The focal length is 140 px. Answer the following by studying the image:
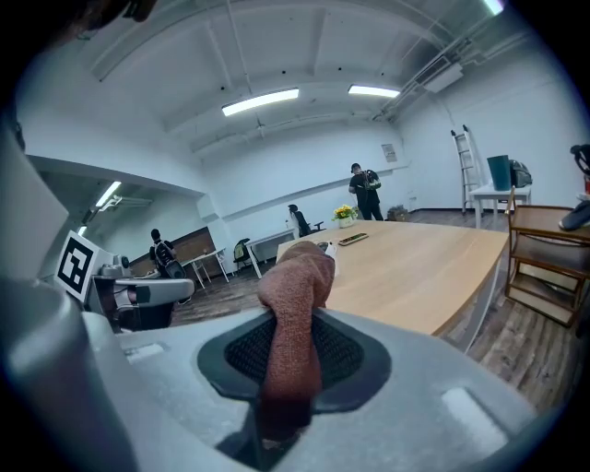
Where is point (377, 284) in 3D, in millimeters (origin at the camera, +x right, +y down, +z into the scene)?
(201, 117, 306)

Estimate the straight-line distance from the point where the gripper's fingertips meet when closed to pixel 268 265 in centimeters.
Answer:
321.2

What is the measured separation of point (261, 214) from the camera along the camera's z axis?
3.224 m

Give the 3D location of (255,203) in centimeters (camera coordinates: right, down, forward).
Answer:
(-93.7, -79.0, 311.9)

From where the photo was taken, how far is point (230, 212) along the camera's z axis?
3095 mm

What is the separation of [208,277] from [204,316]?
67.61 inches

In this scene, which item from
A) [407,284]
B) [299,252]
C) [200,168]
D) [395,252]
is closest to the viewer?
[299,252]

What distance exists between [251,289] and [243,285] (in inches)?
14.21

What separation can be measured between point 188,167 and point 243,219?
5.532 feet

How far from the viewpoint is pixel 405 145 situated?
3.033 m

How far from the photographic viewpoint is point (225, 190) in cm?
300.5

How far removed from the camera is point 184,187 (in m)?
2.091

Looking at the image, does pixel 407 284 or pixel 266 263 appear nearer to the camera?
pixel 407 284

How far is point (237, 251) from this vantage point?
302.2 cm

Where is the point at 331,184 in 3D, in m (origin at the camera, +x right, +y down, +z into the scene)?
(0.870, -1.293, 3.257)

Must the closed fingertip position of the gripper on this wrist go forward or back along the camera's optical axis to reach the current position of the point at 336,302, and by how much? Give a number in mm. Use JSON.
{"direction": "forward", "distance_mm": 193}

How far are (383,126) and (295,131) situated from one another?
268.6 centimetres

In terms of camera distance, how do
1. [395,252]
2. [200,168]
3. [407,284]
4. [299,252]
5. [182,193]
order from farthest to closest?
[200,168]
[182,193]
[395,252]
[407,284]
[299,252]

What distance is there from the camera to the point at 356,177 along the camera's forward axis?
2.576 m

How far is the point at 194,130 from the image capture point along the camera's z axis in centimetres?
203.5

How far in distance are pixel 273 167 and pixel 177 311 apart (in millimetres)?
3650

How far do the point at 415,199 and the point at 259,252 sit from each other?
4.757m

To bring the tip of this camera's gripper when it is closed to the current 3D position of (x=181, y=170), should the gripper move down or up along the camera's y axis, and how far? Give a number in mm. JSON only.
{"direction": "up", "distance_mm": 1311}

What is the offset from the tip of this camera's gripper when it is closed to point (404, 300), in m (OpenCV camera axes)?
(0.222, 0.072, 0.116)

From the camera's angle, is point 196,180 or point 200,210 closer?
point 196,180

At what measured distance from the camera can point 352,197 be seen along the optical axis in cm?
334.7

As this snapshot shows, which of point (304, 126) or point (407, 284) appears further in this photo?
point (304, 126)
